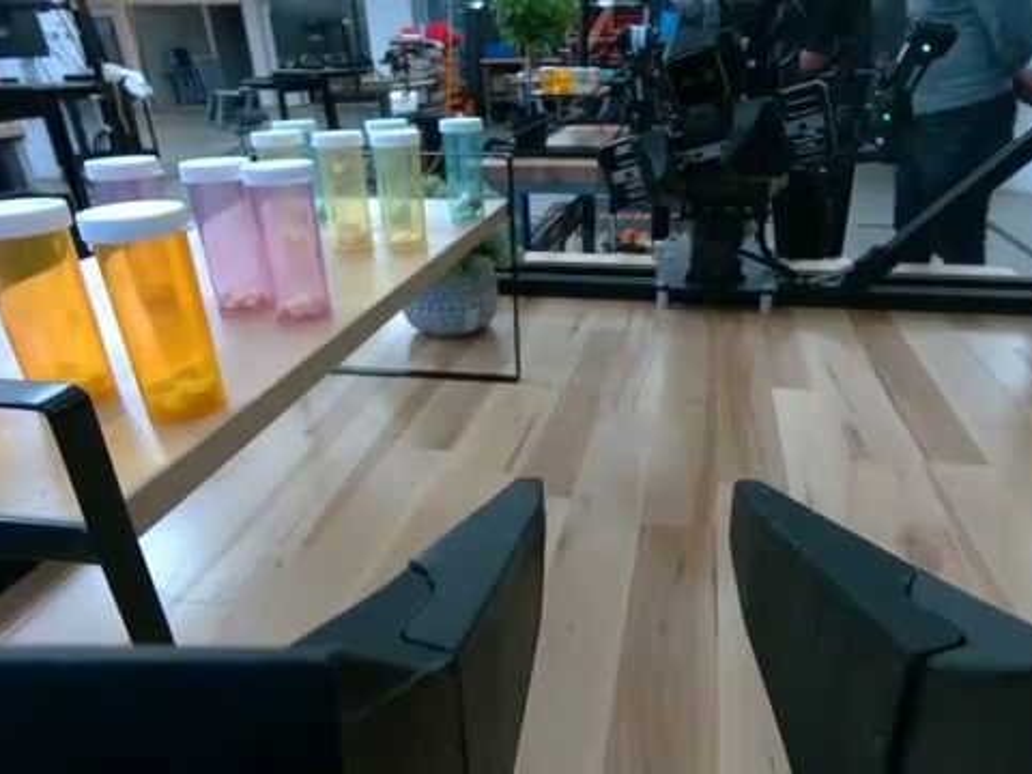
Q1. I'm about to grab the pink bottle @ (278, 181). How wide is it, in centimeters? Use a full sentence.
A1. The physical width of the pink bottle @ (278, 181) comes out to 2.2 cm.

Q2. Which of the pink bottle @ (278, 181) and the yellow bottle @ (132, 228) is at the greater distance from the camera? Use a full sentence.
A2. Comparing how far the pink bottle @ (278, 181) and the yellow bottle @ (132, 228) are from the camera, the farther is the pink bottle.

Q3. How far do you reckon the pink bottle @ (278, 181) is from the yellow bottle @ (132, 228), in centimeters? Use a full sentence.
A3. The real-world distance between the pink bottle @ (278, 181) and the yellow bottle @ (132, 228) is approximately 9.2 cm.

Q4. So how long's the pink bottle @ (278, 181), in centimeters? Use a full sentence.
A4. At full length, the pink bottle @ (278, 181) measures close to 6.3 cm.

